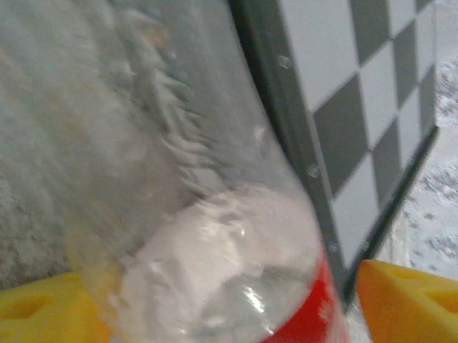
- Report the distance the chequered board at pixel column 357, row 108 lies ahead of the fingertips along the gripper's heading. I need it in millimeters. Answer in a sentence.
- The along-axis distance from the fingertips to the chequered board at pixel column 357, row 108 works out to 48 millimeters.
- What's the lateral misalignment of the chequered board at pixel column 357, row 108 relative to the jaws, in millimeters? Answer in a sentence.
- Measured left/right from the fingertips, the chequered board at pixel column 357, row 108 sits 50 millimeters to the right.
